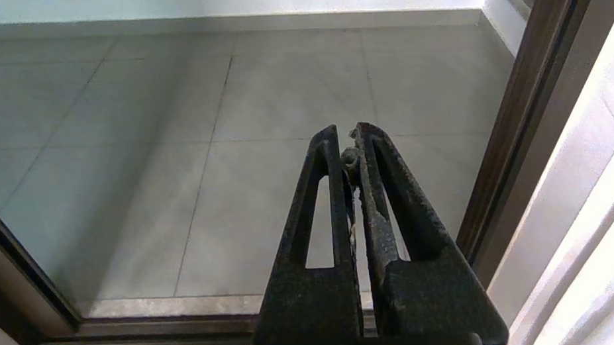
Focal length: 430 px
point (591, 7) distance to camera - 44.0 centimetres
est. distance point (271, 6) to point (559, 34) - 155.3 centimetres
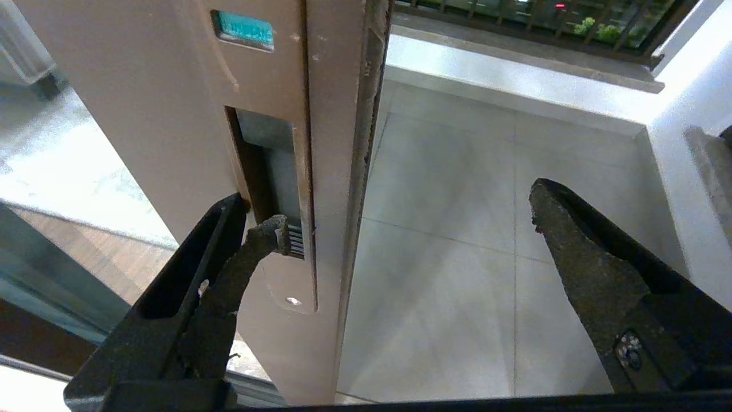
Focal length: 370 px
point (399, 102) distance to camera - 154.2 centimetres
est. distance point (375, 233) to point (557, 130) - 92.9 centimetres
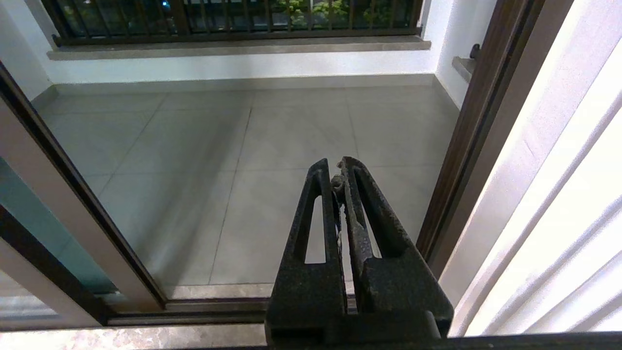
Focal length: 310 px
point (421, 83) distance to camera - 183.2 centimetres
est. distance point (129, 26) to point (421, 83) - 179.8 centimetres
